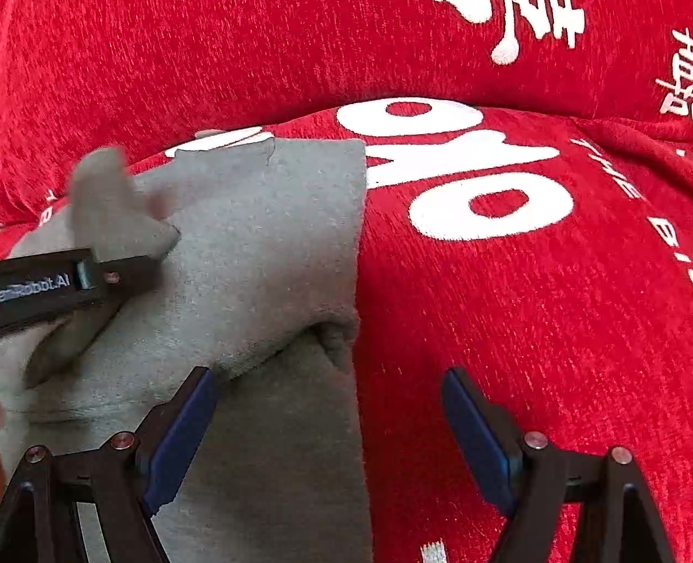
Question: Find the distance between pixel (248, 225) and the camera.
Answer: Its depth is about 17.7 cm.

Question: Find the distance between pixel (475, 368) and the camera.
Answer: Its depth is about 13.2 cm.

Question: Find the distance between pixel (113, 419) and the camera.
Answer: Its depth is about 12.2 cm.

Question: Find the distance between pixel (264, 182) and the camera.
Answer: Its depth is about 21.2 cm.

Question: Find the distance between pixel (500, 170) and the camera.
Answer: Its depth is about 21.9 cm.

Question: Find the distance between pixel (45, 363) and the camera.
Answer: Its depth is about 12.4 cm.

